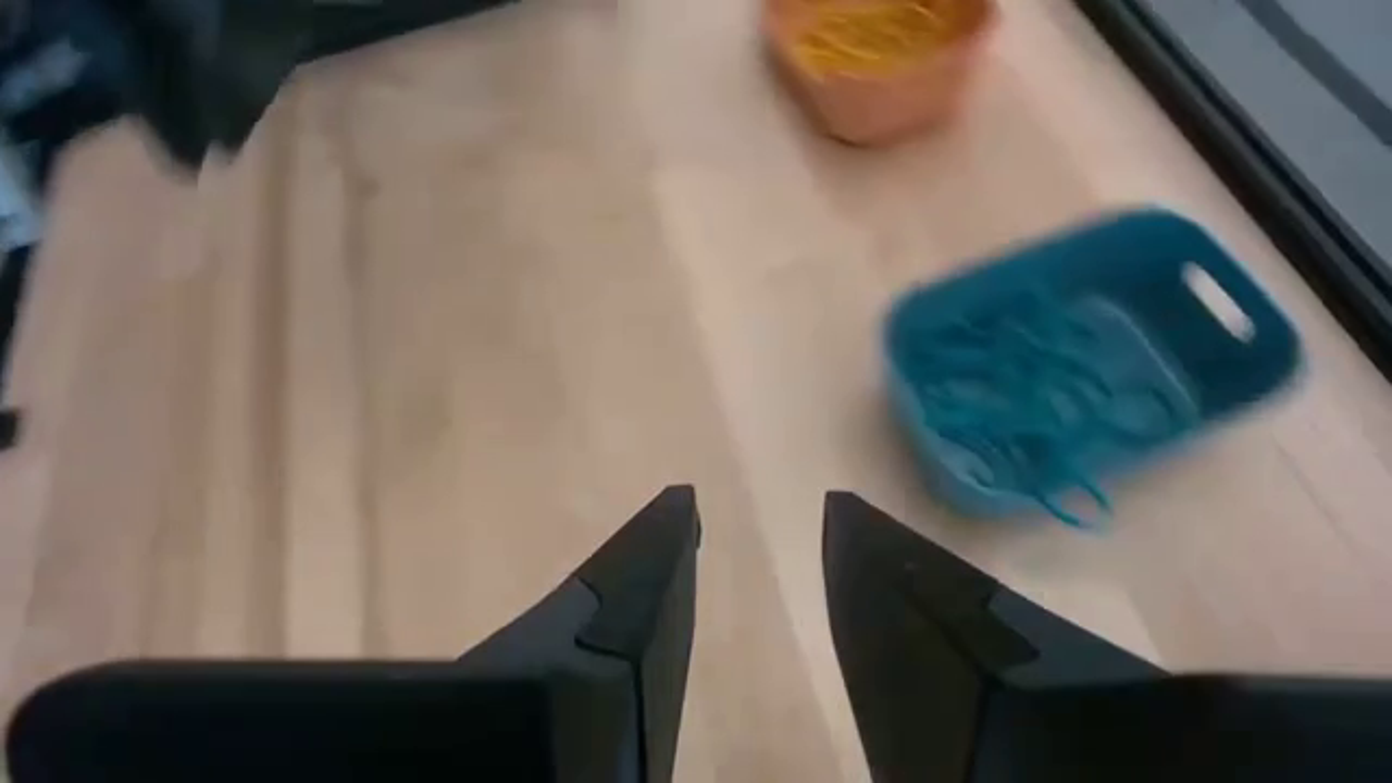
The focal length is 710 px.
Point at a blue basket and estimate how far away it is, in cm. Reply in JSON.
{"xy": [1071, 362], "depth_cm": 34.0}
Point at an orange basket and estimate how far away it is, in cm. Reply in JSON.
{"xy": [873, 55], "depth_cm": 43.4}
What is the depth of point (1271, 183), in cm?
36.2
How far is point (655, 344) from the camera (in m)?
0.384
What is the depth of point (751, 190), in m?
0.423
